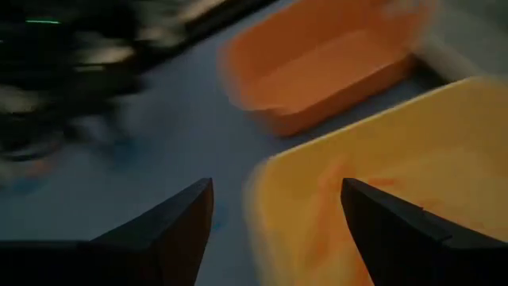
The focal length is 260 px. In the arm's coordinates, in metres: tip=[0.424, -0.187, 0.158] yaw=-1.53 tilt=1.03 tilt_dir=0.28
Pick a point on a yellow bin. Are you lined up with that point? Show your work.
Yellow bin: pixel (425, 150)
Where the gripper would land if lowered straight down: (330, 261)
Gap right in the image ≈ 0.103 m
Gap up in the image ≈ 0.085 m
Image right, in the arm's axes = (cos(yaw), sin(yaw)) = (cos(-1.53), sin(-1.53)) = (0.041, -0.999)
Image up, in the arm's axes = (-sin(yaw), cos(yaw)) = (0.999, 0.041)
Move = gap right × image right + gap up × image up = 0.103 × (0.041, -0.999) + 0.085 × (0.999, 0.041) = (0.089, -0.099) m
Target = tip + move = (0.424, -0.187) + (0.089, -0.099) = (0.513, -0.286) m
Length of the move = √(0.089² + (-0.099)²) = 0.133 m
Lined up (within 0.02 m)? 0.133 ≥ 0.02, so no
